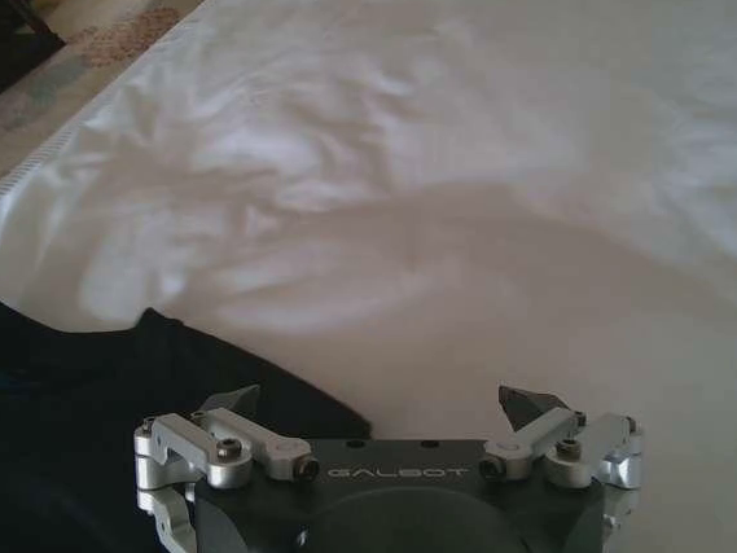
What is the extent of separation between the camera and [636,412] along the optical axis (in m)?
0.237

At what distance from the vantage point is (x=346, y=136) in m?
0.418

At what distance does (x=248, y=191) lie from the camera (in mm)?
406

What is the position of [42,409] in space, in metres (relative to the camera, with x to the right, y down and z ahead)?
(-0.191, 0.078, 0.289)

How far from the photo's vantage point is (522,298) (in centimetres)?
28.9

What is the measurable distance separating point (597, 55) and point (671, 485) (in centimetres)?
32.0

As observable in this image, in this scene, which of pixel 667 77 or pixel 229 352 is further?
pixel 667 77

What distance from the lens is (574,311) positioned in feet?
0.907

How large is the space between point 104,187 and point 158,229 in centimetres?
11.3

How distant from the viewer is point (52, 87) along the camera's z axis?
2387 millimetres

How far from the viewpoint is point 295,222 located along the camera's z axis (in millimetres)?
373

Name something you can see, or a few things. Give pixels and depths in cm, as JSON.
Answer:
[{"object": "black shirt", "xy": [51, 444], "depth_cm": 26.7}]

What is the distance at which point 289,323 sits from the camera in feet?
1.026

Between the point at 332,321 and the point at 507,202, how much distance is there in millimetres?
142

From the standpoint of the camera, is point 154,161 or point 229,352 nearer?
point 229,352

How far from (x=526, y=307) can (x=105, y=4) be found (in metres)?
3.561

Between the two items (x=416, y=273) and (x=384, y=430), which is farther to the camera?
(x=416, y=273)

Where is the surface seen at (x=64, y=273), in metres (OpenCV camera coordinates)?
(-0.241, -0.002, 0.393)
